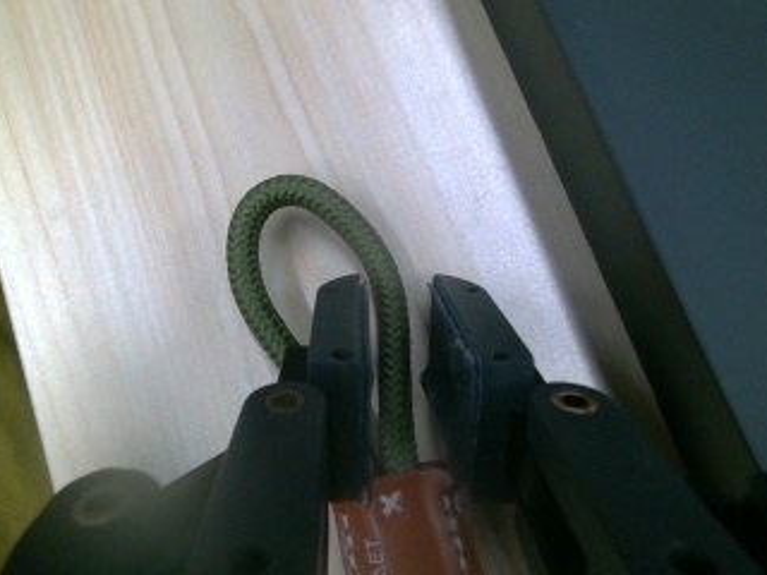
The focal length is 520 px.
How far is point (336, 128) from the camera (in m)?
0.12
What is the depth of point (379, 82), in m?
0.12
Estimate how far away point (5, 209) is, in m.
0.13
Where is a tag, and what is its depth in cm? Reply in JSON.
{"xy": [403, 533], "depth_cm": 8.1}
